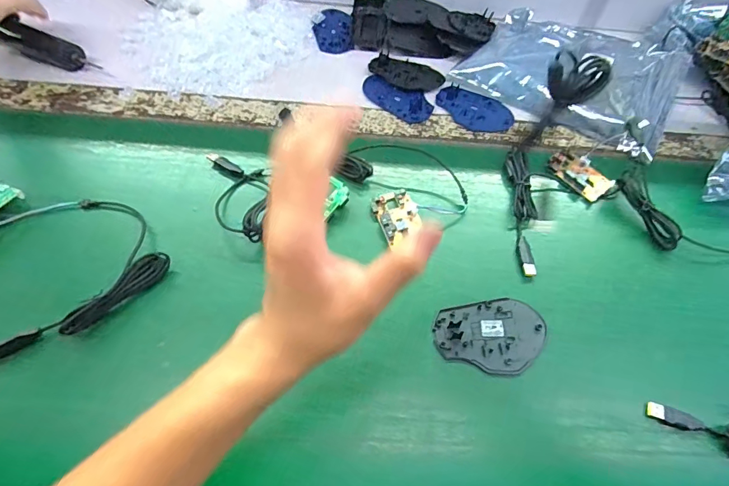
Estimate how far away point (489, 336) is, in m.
0.403
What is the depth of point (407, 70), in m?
0.593
